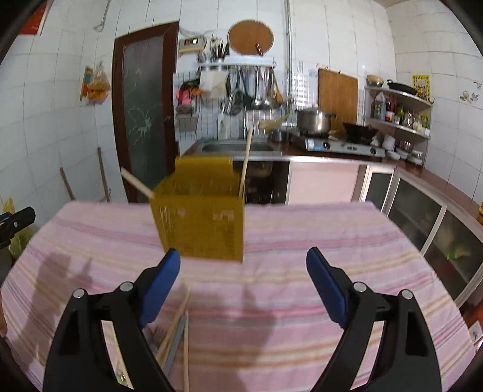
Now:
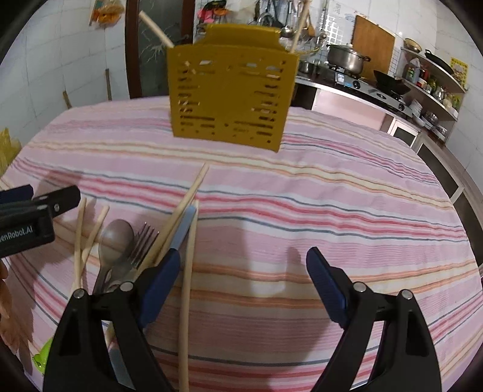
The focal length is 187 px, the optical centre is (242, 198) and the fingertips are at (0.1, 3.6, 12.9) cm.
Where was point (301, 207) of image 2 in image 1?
[256, 311]
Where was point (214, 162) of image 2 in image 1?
[195, 281]
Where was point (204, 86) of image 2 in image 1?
[180, 225]
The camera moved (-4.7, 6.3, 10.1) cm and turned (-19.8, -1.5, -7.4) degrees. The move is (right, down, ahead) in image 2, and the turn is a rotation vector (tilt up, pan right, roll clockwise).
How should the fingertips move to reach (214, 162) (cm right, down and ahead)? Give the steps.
Match in image 1: (195, 281)
Lens distortion: too large to triangulate
Estimated depth ≈ 20.5 cm
Right of the camera = (x - centre x) * depth / focal length = (214 - 242) * 20.5 / 187 = -3.1 cm
Down from the camera = (y - centre y) * depth / focal length = (162 - 198) * 20.5 / 187 = -3.9 cm
Offset = (right, down, depth) - fingertips = (-3.1, -3.9, 20.5) - (0.1, 3.6, 12.9) = (-3.2, -7.5, 7.6) cm
Is that point where the fingertips would close? no
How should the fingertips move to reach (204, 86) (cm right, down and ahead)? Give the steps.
Match in image 1: (180, 225)
Lens distortion: too large to triangulate
Estimated depth ≈ 18.9 cm
Right of the camera ≈ -4.5 cm
Down from the camera ≈ -13.2 cm
Offset = (right, down, depth) - fingertips = (-4.5, -13.2, 18.9) - (0.1, 3.6, 12.9) = (-4.6, -16.8, 6.0) cm
Is that point where the fingertips would close? no
